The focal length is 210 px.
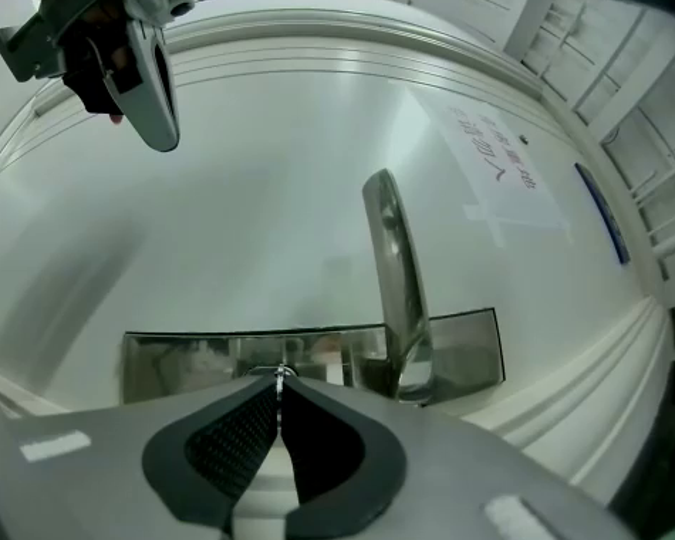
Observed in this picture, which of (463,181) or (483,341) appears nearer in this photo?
(483,341)

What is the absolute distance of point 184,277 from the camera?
15.1 centimetres

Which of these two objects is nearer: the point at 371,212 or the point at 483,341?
the point at 371,212

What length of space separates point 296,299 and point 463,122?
0.402m

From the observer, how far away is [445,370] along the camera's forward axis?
0.163 m

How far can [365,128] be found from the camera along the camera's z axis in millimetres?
254

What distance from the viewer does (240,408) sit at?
7.2cm

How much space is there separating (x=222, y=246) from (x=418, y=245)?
18.0 centimetres

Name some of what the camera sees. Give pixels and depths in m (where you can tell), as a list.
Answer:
- key [283, 371]
- lock plate [178, 364]: 0.125 m
- door [262, 168]: 0.204 m
- lever handle [398, 273]: 0.113 m

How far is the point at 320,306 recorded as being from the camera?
16.6 cm

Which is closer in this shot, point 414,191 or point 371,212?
point 371,212

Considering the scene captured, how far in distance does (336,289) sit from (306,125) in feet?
0.694

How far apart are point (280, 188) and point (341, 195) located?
6.1cm

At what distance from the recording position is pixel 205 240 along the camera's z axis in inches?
6.51

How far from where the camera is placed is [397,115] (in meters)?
0.280

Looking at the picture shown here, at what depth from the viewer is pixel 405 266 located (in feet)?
0.366

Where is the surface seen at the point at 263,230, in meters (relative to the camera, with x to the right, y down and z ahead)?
(-0.064, -0.035, 0.179)

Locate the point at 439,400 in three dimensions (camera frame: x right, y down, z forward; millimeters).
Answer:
(85, 101, 154)
